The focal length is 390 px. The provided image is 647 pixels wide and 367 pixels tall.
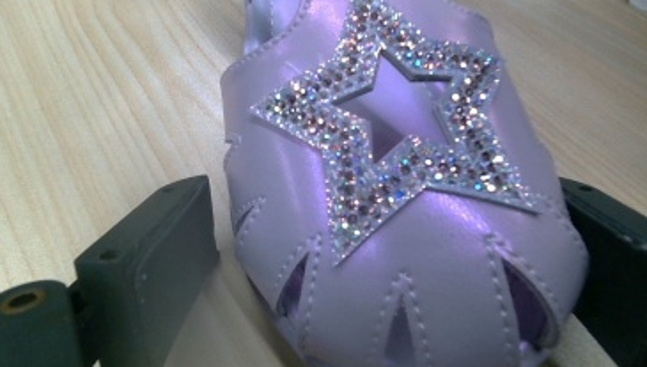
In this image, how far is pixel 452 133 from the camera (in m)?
0.06

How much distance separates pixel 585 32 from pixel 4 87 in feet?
0.67

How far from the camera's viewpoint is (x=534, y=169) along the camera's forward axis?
0.06 metres

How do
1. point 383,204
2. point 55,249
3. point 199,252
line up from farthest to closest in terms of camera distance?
point 55,249 > point 199,252 > point 383,204

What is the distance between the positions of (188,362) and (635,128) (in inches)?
5.65

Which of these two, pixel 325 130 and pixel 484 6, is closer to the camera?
pixel 325 130

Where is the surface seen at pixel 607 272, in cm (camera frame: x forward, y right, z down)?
(6.4, 4.8, 1.5)

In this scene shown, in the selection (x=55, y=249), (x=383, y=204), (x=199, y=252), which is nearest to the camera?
(x=383, y=204)

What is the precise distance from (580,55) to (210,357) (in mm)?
150

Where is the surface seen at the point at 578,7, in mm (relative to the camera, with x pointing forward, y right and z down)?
(141, 98, -67)

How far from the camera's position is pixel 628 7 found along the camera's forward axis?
140 mm

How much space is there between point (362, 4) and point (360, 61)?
0.45 inches

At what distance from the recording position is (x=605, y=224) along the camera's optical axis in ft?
0.21

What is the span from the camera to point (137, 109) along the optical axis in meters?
0.13

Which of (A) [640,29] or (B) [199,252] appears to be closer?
(B) [199,252]

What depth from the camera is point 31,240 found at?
0.349ft

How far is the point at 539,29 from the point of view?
0.14 meters

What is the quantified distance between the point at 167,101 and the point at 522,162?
0.11 m

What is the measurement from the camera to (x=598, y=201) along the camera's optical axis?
0.07 metres

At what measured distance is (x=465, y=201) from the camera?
0.186 feet

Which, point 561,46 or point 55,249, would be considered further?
point 561,46

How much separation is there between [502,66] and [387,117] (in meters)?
0.02

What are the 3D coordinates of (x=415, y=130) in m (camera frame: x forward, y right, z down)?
(0.062, 0.015, -0.009)
